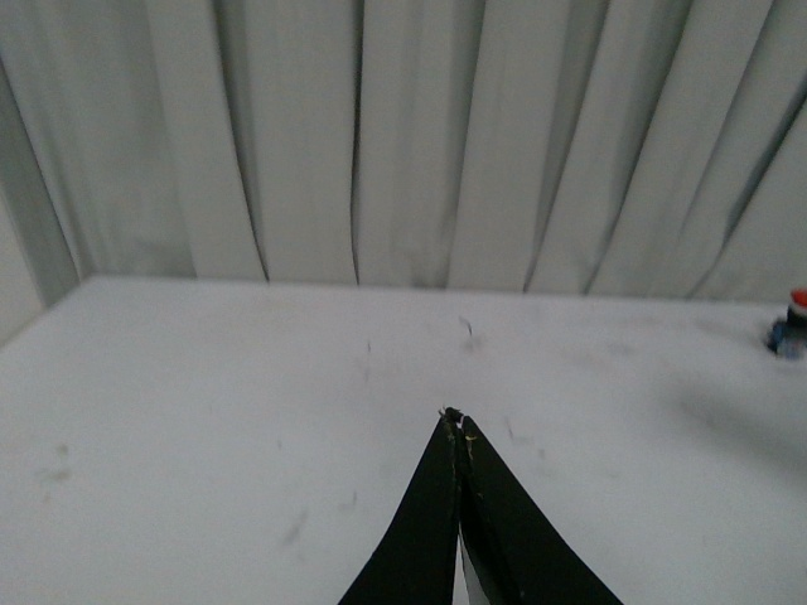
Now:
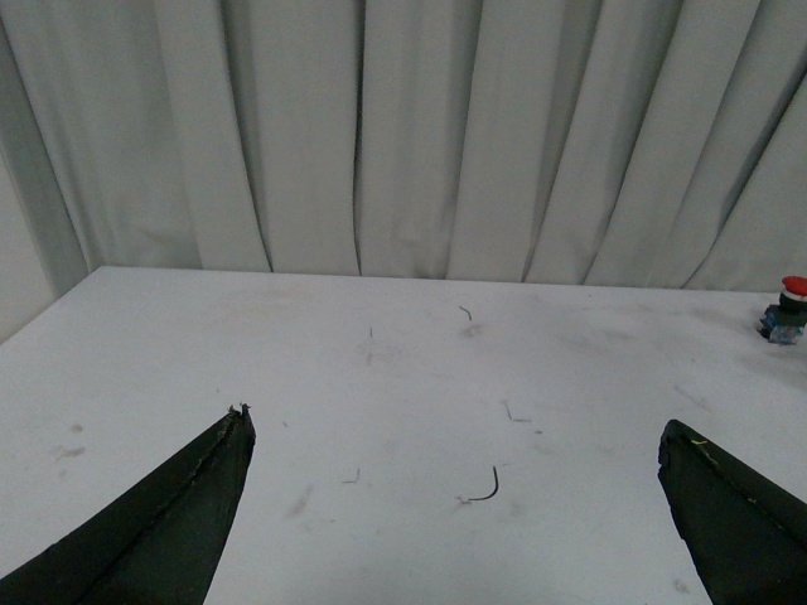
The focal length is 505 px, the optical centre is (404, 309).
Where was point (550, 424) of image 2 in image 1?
[553, 444]
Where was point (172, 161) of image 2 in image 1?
[165, 169]
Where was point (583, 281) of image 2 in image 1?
[586, 292]
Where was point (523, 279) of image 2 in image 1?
[525, 290]
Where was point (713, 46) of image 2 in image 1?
[721, 54]
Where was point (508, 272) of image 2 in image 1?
[510, 283]
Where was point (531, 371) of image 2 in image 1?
[533, 387]
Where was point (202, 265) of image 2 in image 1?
[196, 274]
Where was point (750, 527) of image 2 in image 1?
on the gripper
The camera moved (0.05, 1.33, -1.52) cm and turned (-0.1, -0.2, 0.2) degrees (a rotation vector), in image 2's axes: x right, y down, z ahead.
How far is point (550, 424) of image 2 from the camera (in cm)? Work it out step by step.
Match in image 1: (553, 444)
Lens distortion: small
Corrected for the turn = (553, 444) rotated by (0.1, 0.2, -0.2) degrees = (555, 443)
Disparity in y = 443 - 424 = 19 px
Pixels from centre = 443 - 309 = 134 px
Depth = (focal length * move down - pixels from centre * move ahead) / disparity = (505 * 1.33 - 134 * (-1.52)) / 19 = (671.65 - (-203.68)) / 19 = 875.33 / 19 = 46.1 cm
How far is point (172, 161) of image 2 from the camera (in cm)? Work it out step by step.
Match in image 1: (165, 169)
Lens distortion: small
Corrected for the turn = (165, 169) rotated by (0.1, 0.2, -0.2) degrees = (167, 169)
Disparity in y = 169 - 161 = 8 px, too small to triangulate
Estimated depth: about 61.2 cm
